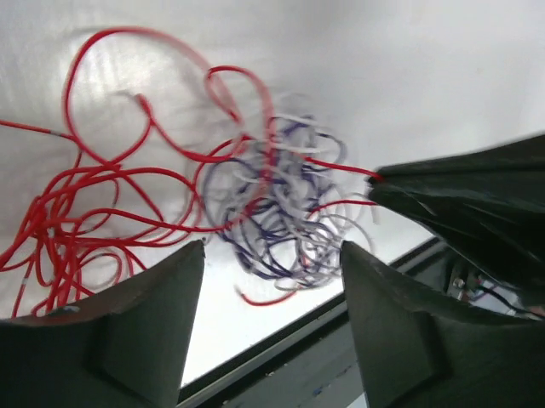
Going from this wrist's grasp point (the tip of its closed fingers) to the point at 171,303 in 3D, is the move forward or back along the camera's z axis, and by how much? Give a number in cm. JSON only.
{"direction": "back", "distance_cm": 4.6}

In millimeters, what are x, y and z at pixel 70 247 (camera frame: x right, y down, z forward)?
(-86, 16, 139)

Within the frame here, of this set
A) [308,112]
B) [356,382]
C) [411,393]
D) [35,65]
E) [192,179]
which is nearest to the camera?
[411,393]

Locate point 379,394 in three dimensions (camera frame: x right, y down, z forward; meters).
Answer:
(0.030, 0.054, 0.095)

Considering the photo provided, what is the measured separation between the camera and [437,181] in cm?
13.1

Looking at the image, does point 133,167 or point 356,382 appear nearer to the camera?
point 133,167

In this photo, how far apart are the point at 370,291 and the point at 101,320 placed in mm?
74

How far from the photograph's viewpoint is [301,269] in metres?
0.239

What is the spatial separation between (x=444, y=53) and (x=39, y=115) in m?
0.272

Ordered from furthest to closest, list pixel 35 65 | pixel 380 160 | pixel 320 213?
pixel 380 160, pixel 320 213, pixel 35 65

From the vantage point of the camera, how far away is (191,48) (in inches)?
5.63

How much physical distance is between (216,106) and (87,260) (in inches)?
3.59

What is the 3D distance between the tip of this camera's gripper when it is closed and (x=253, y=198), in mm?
48

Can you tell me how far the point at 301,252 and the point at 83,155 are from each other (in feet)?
0.483

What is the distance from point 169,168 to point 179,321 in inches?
2.90

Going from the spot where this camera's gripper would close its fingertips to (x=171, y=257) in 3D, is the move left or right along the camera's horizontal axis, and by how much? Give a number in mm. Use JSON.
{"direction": "left", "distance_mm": 35}

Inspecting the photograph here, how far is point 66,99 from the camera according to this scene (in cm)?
12.2

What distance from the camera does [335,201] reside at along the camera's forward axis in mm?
238

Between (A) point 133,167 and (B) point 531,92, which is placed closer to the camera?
(A) point 133,167

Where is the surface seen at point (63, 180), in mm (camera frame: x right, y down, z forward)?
(-83, -11, 130)

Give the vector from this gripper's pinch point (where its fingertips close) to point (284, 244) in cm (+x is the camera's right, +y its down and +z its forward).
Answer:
(0.8, 0.6, 7.3)

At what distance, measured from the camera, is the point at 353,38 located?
0.197 metres

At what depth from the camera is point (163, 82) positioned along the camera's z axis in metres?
0.141

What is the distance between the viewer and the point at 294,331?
0.265 m

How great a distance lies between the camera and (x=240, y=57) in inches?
6.21

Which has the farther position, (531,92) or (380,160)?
(531,92)

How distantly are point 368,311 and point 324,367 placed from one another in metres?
0.232
